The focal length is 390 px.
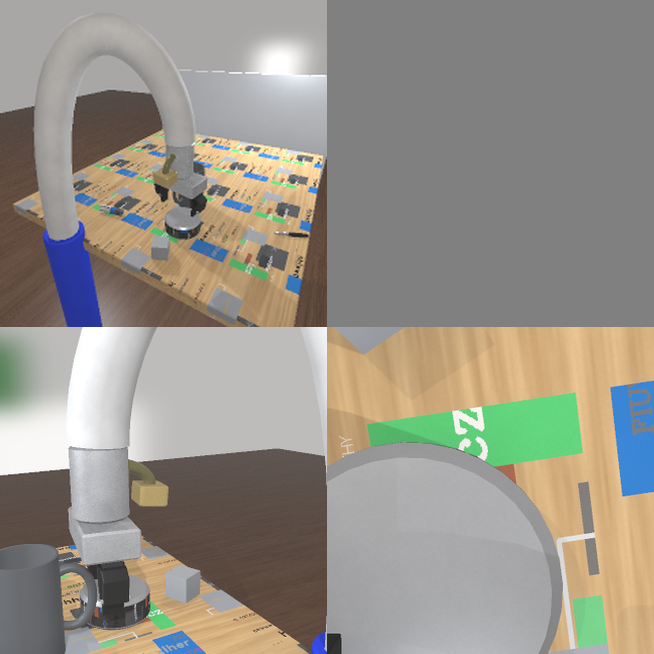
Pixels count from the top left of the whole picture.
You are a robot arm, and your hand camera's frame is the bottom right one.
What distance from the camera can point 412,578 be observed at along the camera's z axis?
4.14 inches

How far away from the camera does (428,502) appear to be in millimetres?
103

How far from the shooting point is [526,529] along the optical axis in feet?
0.347

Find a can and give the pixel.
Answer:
(412, 558)

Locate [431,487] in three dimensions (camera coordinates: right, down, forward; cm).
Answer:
(-1.6, -0.1, 10.3)

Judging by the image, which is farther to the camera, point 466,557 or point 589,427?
point 589,427

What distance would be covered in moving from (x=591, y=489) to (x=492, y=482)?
51 millimetres

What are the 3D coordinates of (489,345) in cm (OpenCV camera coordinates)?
(0.0, -4.9, 13.4)

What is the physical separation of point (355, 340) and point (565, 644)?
12.7 centimetres

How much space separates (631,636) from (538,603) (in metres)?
0.061

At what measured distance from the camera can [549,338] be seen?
0.135 metres

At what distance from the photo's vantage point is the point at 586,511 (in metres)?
0.142

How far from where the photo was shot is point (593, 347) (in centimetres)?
13.7

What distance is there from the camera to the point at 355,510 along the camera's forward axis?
102mm

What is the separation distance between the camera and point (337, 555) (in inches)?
4.06
